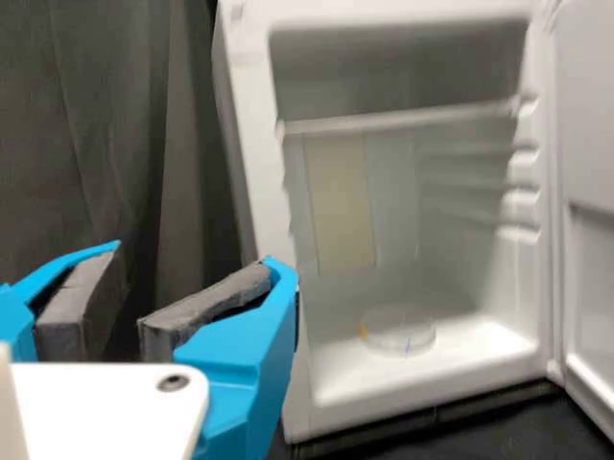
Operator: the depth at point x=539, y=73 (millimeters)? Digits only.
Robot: 354
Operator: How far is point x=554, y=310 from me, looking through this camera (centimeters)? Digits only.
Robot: 39.4
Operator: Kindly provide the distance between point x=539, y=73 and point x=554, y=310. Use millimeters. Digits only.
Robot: 208
